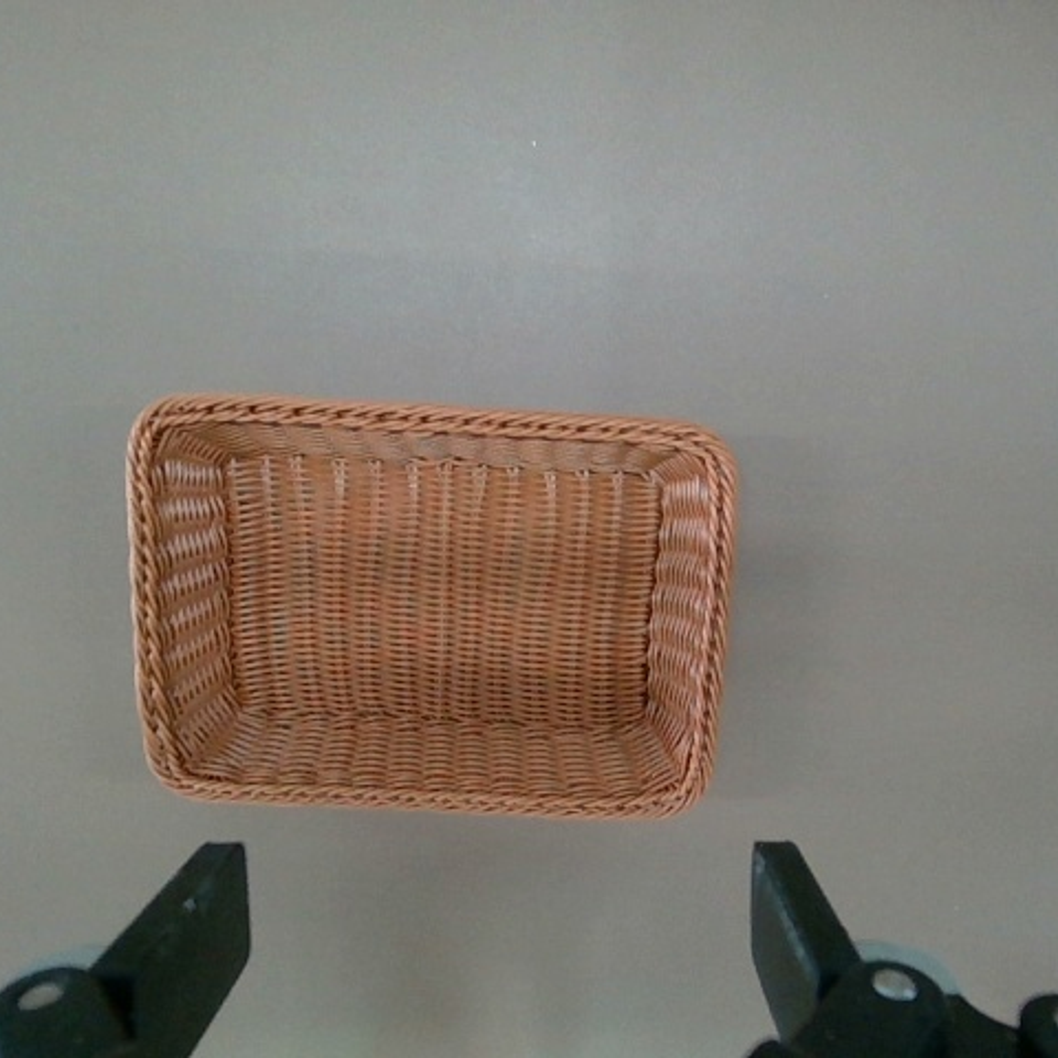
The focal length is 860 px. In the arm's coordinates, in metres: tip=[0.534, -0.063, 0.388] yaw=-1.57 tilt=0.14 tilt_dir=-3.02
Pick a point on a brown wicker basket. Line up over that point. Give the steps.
Brown wicker basket: at (417, 413)
Spot straight below the gripper: (528, 502)
Gap right in the picture ≈ -0.058 m
Gap up in the picture ≈ 0.060 m
Picture right, in the arm's axes = (cos(yaw), sin(yaw)) = (cos(-1.57), sin(-1.57)) = (0.001, -1.000)
Picture up, in the arm's axes = (-sin(yaw), cos(yaw)) = (1.000, 0.001)
Move = gap right · picture right + gap up · picture up = -0.058 · (0.001, -1.000) + 0.060 · (1.000, 0.001) = (0.060, 0.058) m
New position = tip + move = (0.534, -0.063) + (0.060, 0.058) = (0.594, -0.005) m
Distance to move = √(0.060² + 0.058²) = 0.083 m
Already lined up (within 0.02 m)? 0.083 ≥ 0.02, so no
